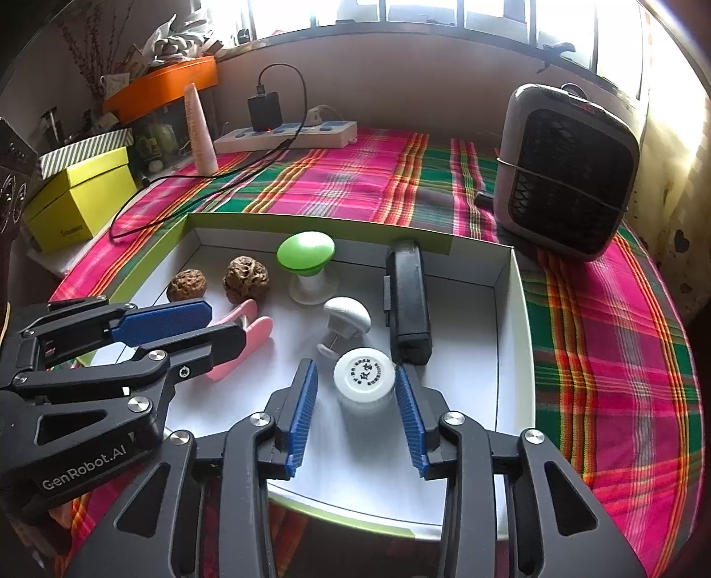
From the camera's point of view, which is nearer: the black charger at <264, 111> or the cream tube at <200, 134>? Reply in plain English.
The cream tube, I think.
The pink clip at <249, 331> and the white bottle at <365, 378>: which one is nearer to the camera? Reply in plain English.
I'd say the white bottle.
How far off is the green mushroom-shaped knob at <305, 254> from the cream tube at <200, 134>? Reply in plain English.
Around 12.0 inches, point to point.
